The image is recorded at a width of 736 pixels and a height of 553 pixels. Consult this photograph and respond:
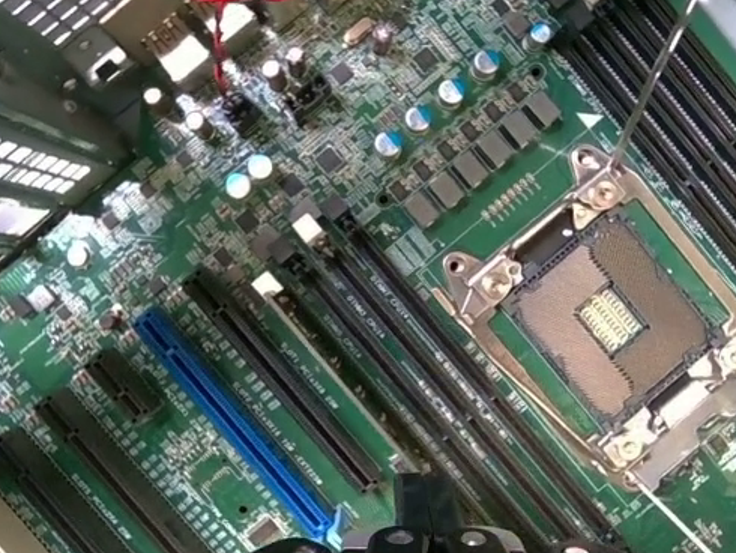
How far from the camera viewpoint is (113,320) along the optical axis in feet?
0.64

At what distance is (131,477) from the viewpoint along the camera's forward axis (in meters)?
0.20

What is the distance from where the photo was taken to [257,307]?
197 mm

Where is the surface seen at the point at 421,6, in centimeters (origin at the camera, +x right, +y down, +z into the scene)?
(1.8, -9.0, 19.6)

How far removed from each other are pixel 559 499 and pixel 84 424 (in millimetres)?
159

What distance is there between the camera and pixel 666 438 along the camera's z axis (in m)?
0.19

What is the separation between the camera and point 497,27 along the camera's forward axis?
0.643 ft

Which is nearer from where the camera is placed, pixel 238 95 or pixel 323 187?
pixel 238 95

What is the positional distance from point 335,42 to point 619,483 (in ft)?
0.58

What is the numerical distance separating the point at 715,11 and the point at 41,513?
0.28 m

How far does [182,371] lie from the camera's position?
7.38 inches

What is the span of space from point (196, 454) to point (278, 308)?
62mm

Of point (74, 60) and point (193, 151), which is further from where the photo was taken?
point (193, 151)

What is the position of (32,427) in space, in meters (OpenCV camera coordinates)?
(-0.112, 0.050, 0.198)

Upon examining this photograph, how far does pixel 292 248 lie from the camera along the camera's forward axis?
0.582 feet

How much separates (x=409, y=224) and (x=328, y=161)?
34mm

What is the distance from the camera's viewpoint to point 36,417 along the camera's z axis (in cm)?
19.8

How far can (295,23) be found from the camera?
196 mm

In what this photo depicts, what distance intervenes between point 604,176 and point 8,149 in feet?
0.56

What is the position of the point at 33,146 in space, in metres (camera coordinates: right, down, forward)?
(-0.084, -0.033, 0.149)

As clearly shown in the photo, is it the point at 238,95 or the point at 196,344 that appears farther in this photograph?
the point at 196,344
